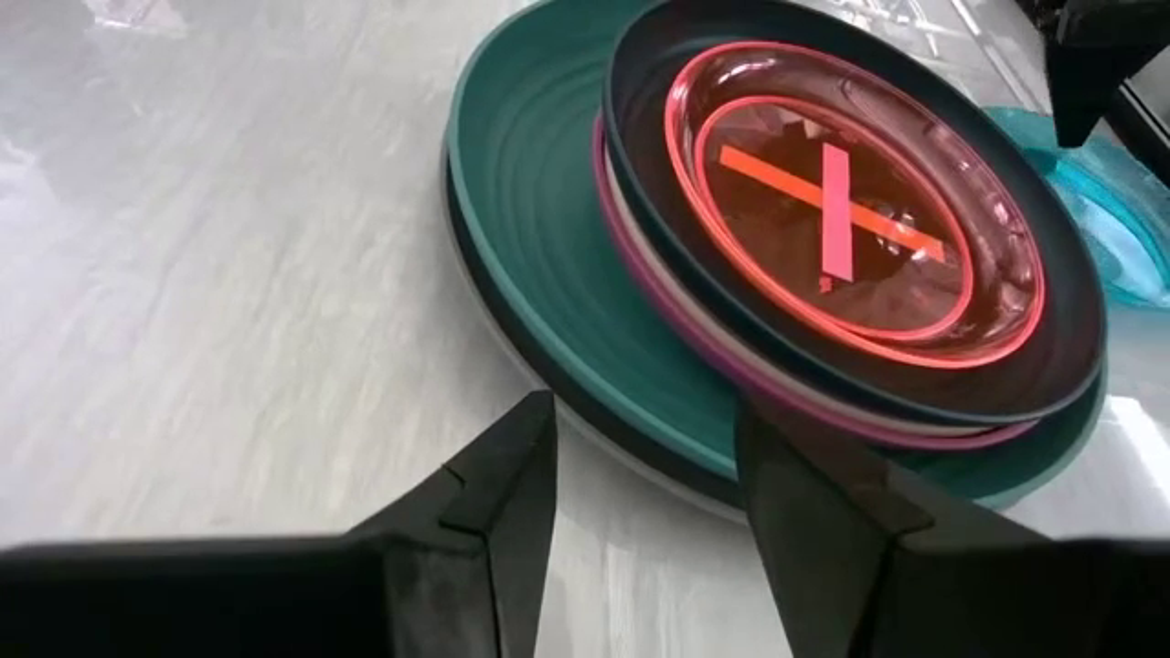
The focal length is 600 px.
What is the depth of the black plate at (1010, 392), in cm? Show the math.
Real size ≈ 18.5 cm
Edges: (619, 46), (1086, 386)
Size in pixels = √((1086 − 619)² + (386 − 46)²) = 578 px
Distance = focal length × real size / size in pixels = 600 × 18.5 / 578 = 19.2 cm
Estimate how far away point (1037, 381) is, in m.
0.186
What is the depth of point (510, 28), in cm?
23.0
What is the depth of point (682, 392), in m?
0.187
